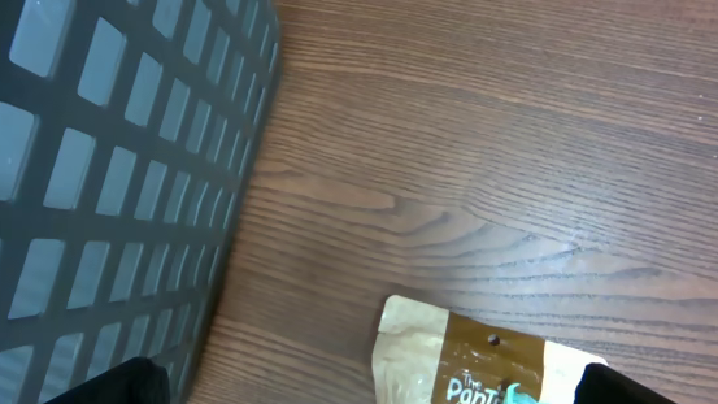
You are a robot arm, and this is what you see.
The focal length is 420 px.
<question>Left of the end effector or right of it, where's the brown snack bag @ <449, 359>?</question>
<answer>Going by the photo, right.</answer>
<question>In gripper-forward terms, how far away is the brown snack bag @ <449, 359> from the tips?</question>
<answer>14.1 cm forward.</answer>
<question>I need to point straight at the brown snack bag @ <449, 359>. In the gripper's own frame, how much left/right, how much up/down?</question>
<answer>The gripper should go 5.6 cm right and 12.2 cm down.</answer>
